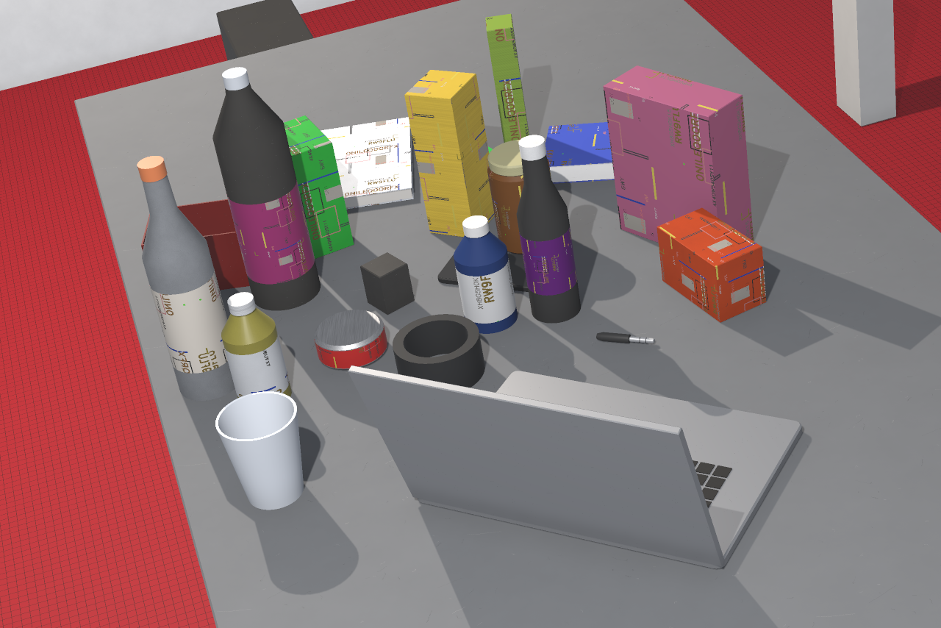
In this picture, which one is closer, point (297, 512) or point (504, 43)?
point (297, 512)

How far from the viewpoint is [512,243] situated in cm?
233.7

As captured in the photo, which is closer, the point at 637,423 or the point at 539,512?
the point at 637,423

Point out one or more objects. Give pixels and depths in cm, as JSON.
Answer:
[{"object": "box", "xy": [676, 151], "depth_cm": 221.5}, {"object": "book", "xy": [374, 162], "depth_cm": 258.3}]

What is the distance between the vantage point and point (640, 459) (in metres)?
1.696

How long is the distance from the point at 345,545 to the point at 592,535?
0.855 ft

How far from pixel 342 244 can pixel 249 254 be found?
0.569 ft

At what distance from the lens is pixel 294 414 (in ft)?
6.379

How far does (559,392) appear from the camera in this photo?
81.26 inches

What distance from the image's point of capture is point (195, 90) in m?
2.917

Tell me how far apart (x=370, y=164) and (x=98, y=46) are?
3.057m

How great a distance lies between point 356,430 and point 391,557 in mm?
232

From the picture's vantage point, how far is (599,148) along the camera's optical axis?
2498mm

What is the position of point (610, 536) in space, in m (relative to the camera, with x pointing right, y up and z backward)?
(0.140, -0.222, -1.836)

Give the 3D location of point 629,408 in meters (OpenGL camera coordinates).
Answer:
(0.174, -0.104, -2.019)

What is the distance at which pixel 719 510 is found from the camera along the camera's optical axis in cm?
185.2

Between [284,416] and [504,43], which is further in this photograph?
[504,43]

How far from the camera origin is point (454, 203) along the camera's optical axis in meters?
2.382
